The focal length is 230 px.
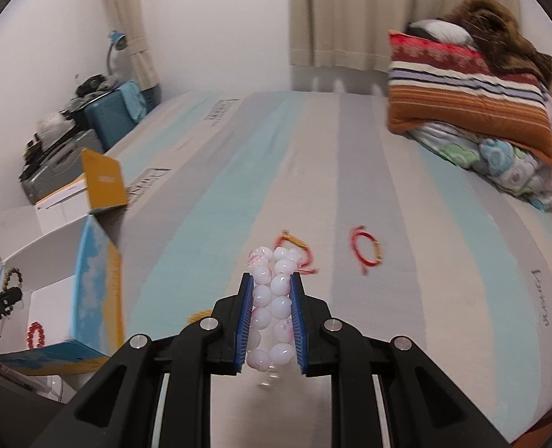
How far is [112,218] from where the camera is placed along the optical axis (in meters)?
0.472

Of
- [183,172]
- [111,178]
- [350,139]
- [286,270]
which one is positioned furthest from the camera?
[350,139]

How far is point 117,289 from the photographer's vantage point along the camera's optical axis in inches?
12.70

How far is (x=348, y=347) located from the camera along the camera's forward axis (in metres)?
0.062

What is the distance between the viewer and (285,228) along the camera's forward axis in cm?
41.9

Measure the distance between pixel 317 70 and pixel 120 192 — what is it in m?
1.032

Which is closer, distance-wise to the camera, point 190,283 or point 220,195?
point 190,283

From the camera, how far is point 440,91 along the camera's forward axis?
0.504m

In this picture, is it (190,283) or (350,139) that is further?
(350,139)

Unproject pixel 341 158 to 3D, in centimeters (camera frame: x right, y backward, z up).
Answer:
(18.1, -60.4, 18.3)

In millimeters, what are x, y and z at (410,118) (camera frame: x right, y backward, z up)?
(468, -643, 366)

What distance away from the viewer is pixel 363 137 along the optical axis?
0.693 m

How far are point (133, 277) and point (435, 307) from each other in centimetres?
51.0

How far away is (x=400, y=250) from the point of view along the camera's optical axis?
36.3 cm

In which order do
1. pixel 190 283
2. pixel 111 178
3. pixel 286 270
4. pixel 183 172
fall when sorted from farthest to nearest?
pixel 183 172, pixel 111 178, pixel 190 283, pixel 286 270

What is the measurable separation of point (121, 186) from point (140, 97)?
2.965 feet

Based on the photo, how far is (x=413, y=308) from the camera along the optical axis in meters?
0.284

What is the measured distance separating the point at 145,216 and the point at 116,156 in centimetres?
51.6

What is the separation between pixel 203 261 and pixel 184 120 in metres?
0.819

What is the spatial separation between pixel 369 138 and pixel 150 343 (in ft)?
2.600

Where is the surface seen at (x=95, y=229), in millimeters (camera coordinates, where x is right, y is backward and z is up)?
(-308, -303, -10)

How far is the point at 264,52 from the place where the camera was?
923 millimetres

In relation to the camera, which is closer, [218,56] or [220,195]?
[220,195]
